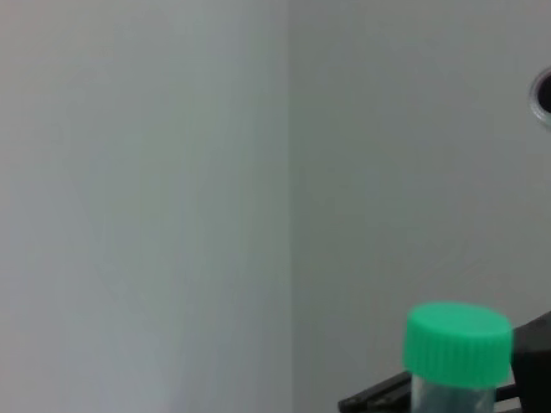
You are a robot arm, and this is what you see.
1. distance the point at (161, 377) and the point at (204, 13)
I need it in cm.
Roughly 37.2 centimeters.
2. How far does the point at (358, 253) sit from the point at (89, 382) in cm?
I get 55.4 centimeters.
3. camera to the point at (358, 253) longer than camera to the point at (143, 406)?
Yes.
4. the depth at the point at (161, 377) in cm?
Approximately 71.1 centimeters.
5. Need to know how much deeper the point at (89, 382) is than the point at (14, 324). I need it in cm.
Roughly 9.1 centimeters farther from the camera.
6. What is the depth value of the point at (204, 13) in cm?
It's 78.5 centimeters away.
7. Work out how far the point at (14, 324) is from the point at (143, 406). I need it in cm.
They're about 21.2 centimeters apart.
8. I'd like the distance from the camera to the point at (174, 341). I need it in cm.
The depth is 73.6 centimeters.
